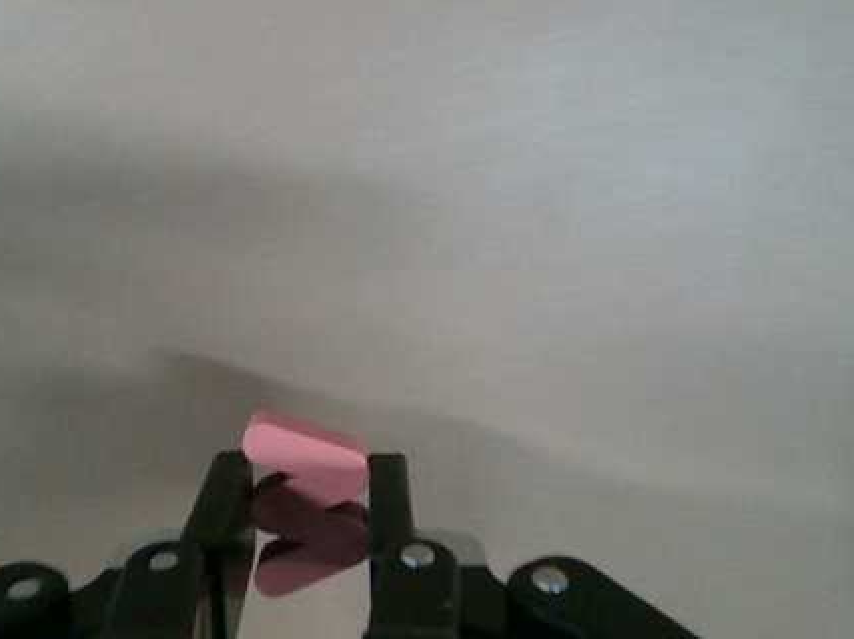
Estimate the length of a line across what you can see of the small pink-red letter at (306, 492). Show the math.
True size ≈ 3.3 cm
Edges: (306, 421), (306, 585)
Size in pixels = 585 − 421 = 164 px
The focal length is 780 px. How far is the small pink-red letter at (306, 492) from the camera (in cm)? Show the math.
Distance from the camera = focal length × true size / size in pixels = 780 × 3.3 / 164 = 15.7 cm
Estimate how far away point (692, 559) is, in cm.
21.4
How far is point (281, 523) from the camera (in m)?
0.149
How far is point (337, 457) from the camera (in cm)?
14.6
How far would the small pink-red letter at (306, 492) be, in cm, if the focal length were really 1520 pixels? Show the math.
Distance from the camera = focal length × true size / size in pixels = 1520 × 3.3 / 164 = 30.6 cm
